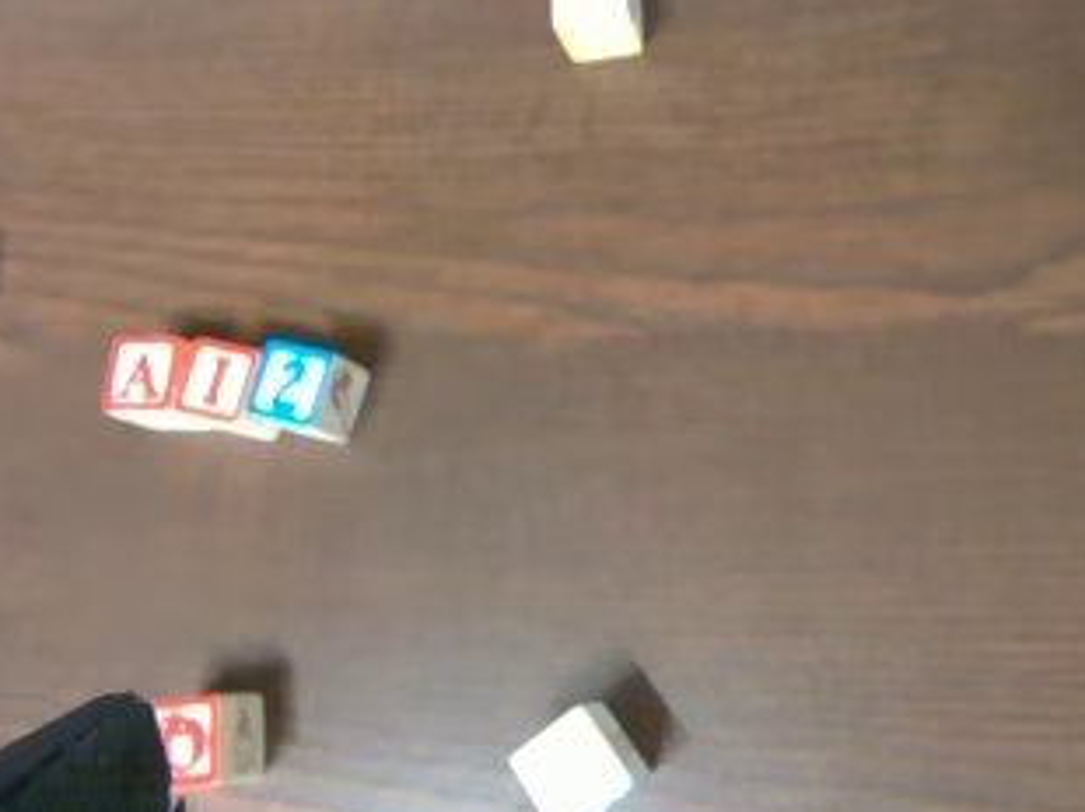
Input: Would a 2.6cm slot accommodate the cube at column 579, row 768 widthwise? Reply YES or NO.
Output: NO
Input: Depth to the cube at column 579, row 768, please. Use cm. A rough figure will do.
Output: Around 37cm
